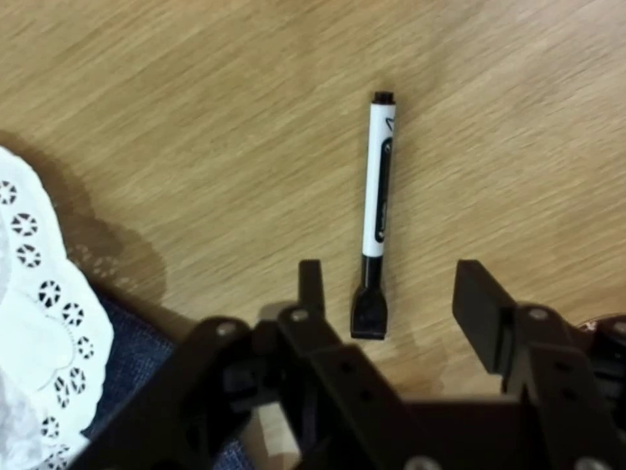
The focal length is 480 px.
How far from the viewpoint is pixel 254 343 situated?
0.391ft

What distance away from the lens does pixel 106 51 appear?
0.204 metres

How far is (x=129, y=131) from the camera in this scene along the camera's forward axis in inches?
8.54

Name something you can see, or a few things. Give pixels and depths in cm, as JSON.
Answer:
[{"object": "small brush", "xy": [373, 219], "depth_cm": 22.2}]

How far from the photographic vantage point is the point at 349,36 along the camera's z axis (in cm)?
20.3

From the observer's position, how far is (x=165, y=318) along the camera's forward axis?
0.824 feet

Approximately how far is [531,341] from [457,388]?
0.558 ft

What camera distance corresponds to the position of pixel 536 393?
0.295 ft

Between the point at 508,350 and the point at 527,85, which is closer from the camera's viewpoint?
the point at 508,350

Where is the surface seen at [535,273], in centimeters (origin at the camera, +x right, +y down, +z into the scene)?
(11.1, 1.9, 24.2)

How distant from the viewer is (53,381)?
0.238 metres

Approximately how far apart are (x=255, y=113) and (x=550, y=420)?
0.172 m

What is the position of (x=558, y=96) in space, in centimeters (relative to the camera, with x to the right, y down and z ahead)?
(10.7, -6.0, 21.2)

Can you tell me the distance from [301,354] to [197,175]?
0.464 feet

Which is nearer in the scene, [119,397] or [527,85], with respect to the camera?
[527,85]

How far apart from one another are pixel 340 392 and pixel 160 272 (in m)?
0.174

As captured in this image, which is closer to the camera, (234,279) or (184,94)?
(184,94)

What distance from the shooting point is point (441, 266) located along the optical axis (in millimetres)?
241
